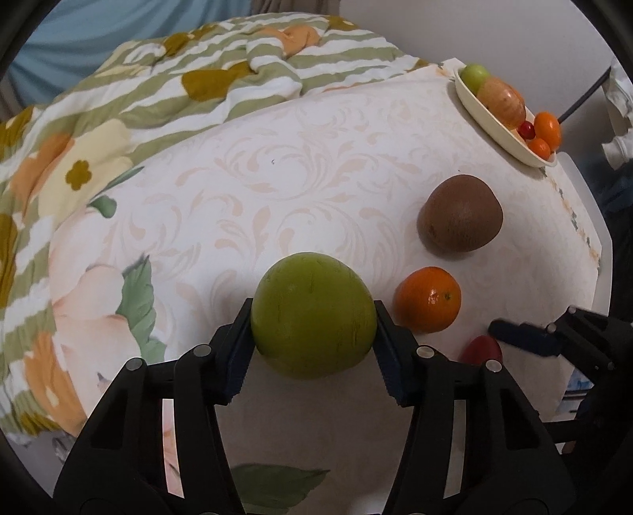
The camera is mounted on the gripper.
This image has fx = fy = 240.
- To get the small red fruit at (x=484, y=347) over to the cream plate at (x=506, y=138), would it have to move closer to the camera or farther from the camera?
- farther
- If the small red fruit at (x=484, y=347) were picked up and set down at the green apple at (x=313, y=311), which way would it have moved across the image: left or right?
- left
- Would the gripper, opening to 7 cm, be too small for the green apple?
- no
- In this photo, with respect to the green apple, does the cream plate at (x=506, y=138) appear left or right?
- right
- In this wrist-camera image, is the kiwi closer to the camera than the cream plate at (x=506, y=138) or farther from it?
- closer
